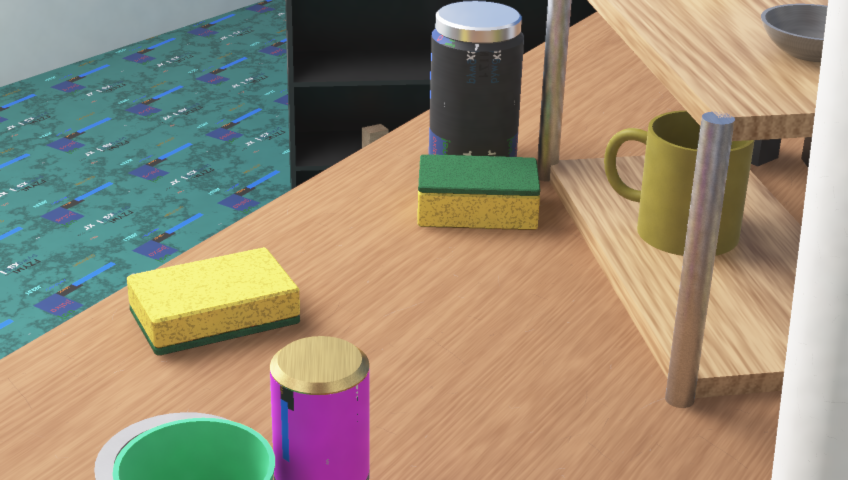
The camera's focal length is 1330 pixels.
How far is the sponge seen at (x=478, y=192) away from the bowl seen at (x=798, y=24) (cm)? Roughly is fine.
30 cm
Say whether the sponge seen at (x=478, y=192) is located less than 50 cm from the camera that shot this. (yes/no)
no
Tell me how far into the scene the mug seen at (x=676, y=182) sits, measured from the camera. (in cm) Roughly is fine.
104 cm
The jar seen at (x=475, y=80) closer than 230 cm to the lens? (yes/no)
yes
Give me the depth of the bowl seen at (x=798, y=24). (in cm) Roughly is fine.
94 cm
